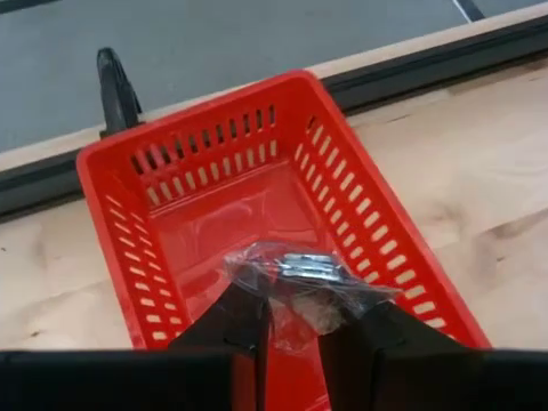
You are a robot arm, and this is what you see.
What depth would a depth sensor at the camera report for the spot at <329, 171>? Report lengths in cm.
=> Maybe 17.9 cm.
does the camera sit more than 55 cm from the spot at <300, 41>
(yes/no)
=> Yes
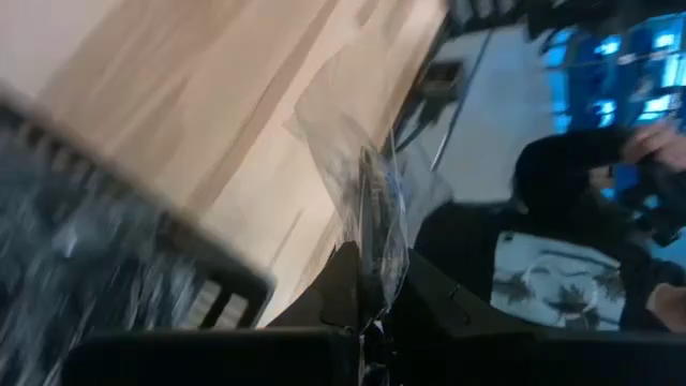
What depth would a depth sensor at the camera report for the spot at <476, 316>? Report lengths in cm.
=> Maybe 6.1 cm.
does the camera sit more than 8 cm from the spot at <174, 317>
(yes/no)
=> Yes
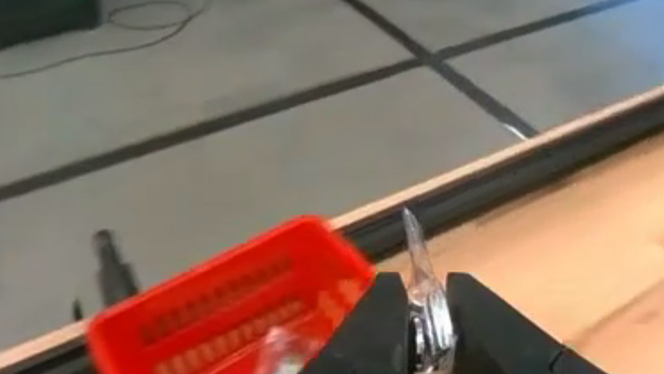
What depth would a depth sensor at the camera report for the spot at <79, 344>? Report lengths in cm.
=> Maybe 28.6 cm.
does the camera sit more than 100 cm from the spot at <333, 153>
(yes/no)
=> Yes
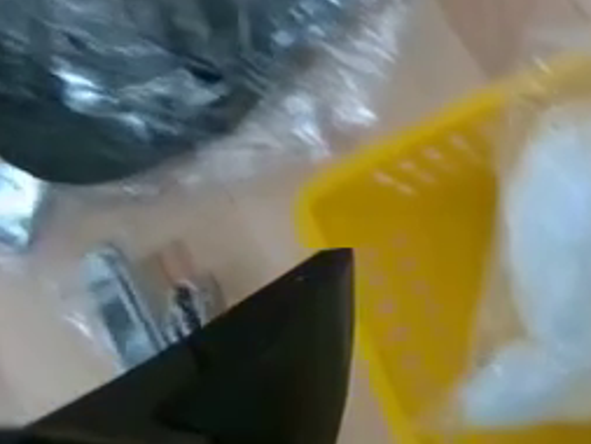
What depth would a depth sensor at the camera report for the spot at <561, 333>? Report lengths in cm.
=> Maybe 16.0 cm.
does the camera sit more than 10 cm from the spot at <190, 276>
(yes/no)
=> Yes
